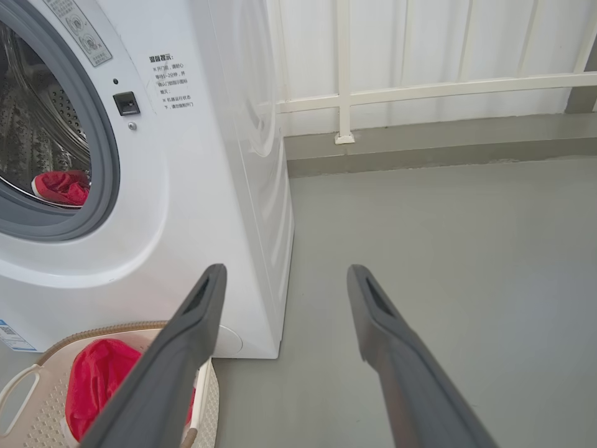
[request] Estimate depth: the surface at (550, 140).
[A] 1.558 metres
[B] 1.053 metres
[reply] B
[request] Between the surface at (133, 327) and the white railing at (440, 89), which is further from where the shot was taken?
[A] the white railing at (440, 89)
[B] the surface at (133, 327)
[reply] A
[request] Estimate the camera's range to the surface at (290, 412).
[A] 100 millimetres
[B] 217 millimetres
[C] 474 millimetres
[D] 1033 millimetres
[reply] C
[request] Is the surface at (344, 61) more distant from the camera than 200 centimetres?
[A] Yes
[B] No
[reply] B
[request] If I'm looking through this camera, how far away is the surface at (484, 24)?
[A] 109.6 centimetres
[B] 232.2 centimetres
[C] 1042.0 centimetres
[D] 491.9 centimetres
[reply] A
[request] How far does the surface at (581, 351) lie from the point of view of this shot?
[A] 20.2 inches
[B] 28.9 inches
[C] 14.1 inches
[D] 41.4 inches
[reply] A
